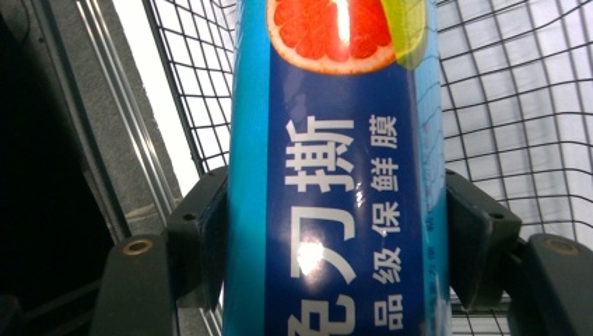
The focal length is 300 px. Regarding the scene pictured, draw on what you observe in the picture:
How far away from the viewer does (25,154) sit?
3.986ft

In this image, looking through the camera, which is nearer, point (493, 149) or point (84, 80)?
point (493, 149)

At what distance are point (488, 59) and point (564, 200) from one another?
79 mm

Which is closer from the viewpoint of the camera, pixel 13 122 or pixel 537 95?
pixel 537 95

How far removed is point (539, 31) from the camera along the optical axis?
0.135 m

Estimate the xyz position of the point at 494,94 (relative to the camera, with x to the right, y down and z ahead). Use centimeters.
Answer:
(9.7, -3.6, 14.7)

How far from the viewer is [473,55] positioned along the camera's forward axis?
145 millimetres

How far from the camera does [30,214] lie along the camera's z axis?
3.708ft

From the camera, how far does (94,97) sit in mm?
1284

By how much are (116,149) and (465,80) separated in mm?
1444

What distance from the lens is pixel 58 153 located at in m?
1.291

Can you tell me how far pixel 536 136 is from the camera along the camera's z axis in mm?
146

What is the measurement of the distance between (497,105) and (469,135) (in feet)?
0.064

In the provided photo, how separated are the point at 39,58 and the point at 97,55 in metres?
0.339

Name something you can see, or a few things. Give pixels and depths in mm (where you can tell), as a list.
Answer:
- long blue box (336,174)
- grid (516,105): 145 mm

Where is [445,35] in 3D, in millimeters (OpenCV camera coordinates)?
(72, -65, 147)

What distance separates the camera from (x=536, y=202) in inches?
6.05
